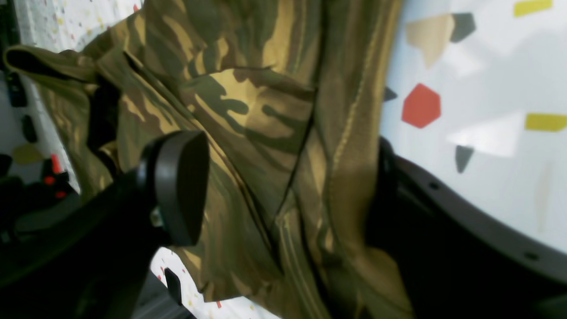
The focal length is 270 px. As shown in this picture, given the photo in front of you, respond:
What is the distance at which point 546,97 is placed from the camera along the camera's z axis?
70 millimetres

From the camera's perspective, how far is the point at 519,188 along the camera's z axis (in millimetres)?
80

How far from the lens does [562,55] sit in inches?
2.57

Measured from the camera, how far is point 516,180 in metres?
0.08

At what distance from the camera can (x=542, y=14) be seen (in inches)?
2.56

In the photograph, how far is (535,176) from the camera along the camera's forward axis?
0.252 ft
